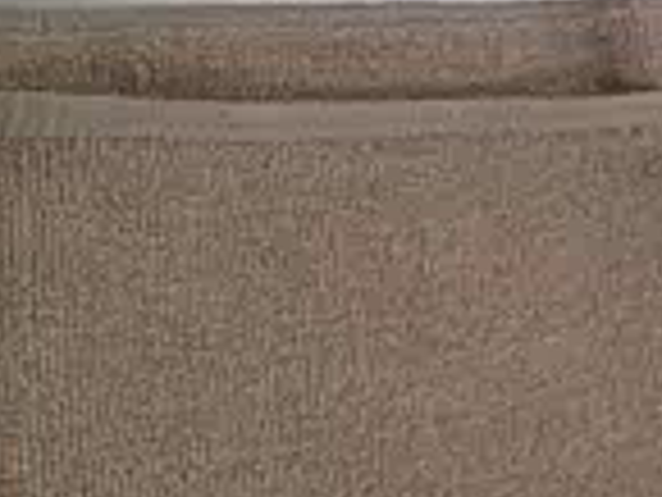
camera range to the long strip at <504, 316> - 27 cm.
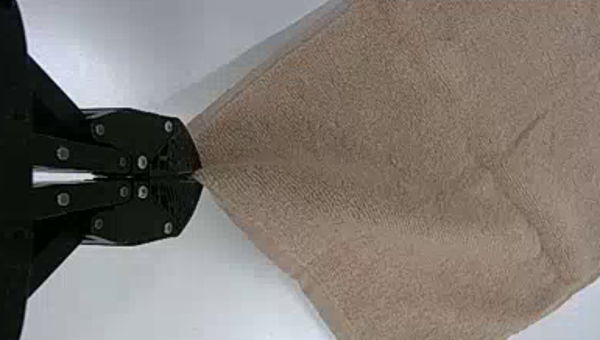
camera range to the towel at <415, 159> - 28 cm.
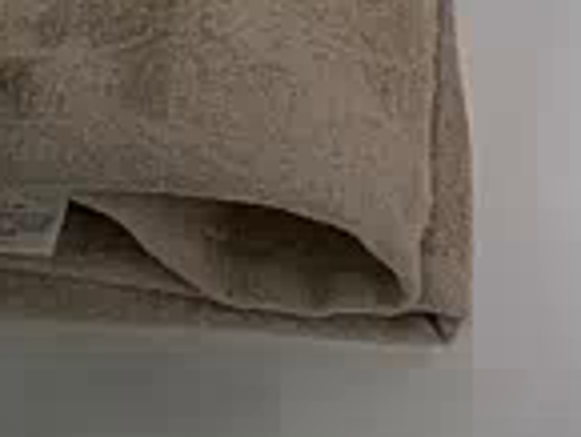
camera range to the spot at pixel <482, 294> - 23 cm.
